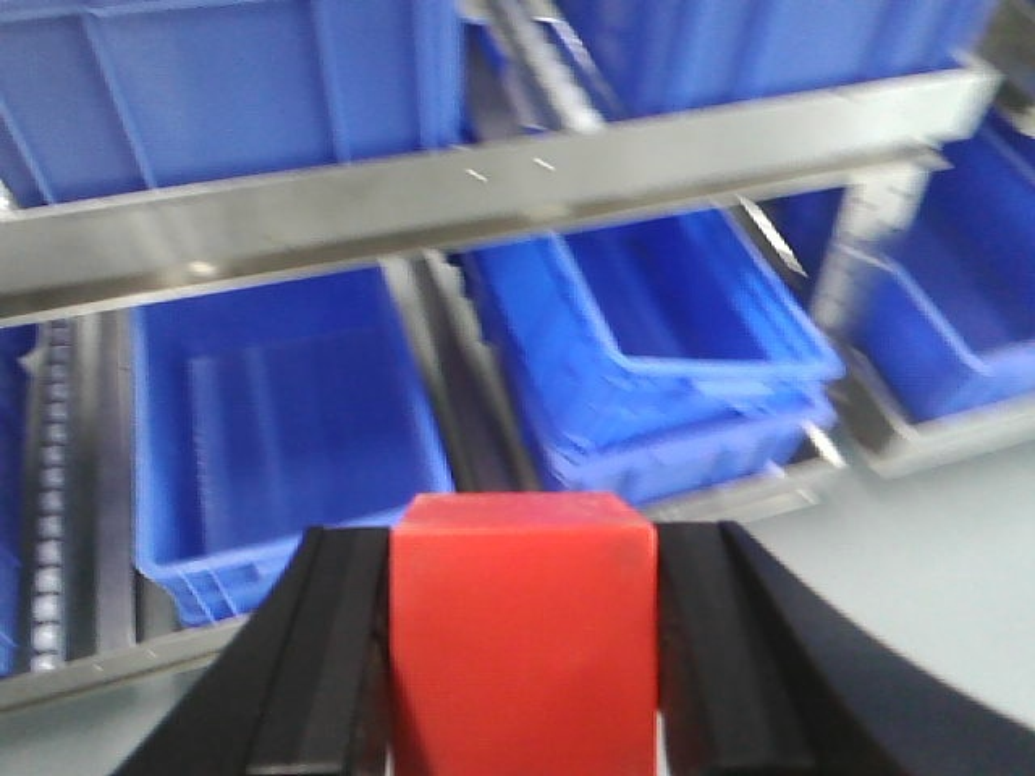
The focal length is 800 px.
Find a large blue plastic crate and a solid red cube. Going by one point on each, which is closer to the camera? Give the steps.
Large blue plastic crate: at (285, 421), depth ≈ 108.1 cm
Solid red cube: at (523, 626), depth ≈ 9.8 cm
Comparison: 9.8 < 108.1
Answer: solid red cube
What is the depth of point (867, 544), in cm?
122.0
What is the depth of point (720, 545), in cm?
10.3
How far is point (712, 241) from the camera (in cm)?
108.3
